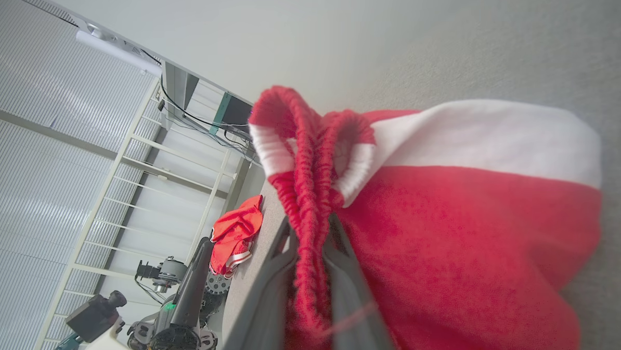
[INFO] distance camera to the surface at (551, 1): 0.16 metres
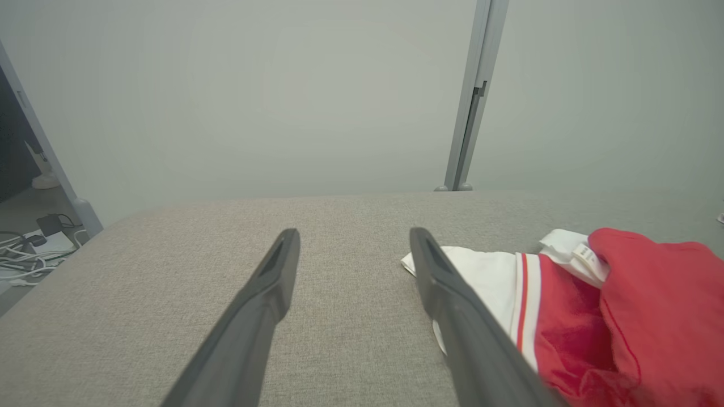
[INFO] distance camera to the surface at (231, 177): 0.71 metres
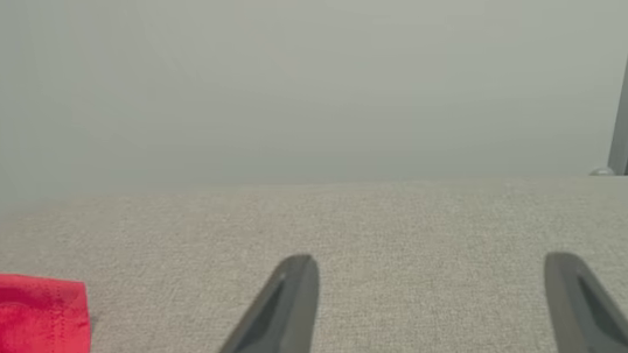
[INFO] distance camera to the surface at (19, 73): 0.79 metres
